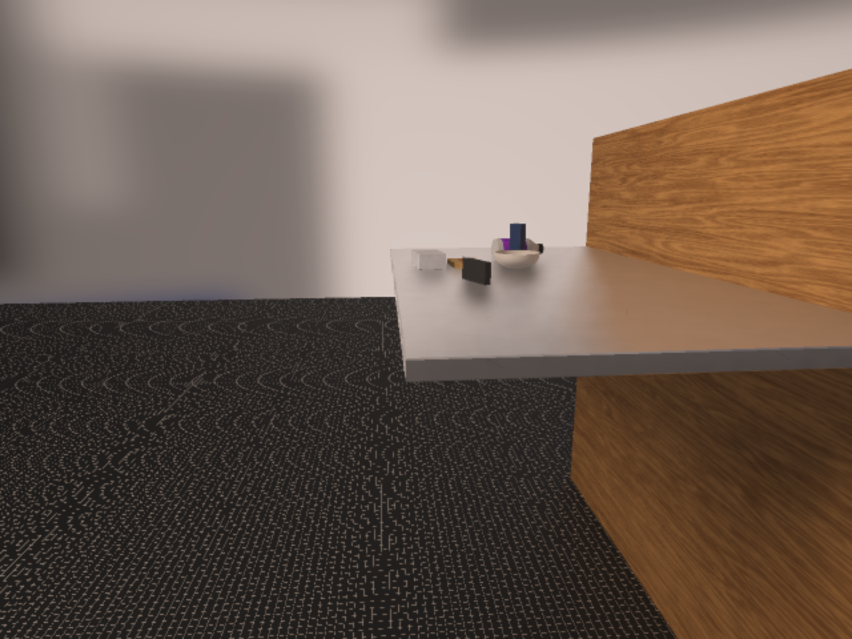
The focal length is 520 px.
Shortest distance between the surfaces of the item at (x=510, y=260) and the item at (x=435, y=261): 13.1 cm
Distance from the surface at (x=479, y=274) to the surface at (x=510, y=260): 23.1 cm
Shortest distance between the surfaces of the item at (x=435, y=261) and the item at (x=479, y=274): 16.1 cm
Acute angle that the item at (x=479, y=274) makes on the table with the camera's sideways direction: 65°
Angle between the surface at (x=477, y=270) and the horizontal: 90°
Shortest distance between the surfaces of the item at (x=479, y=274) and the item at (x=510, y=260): 17.3 cm
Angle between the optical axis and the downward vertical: 77°
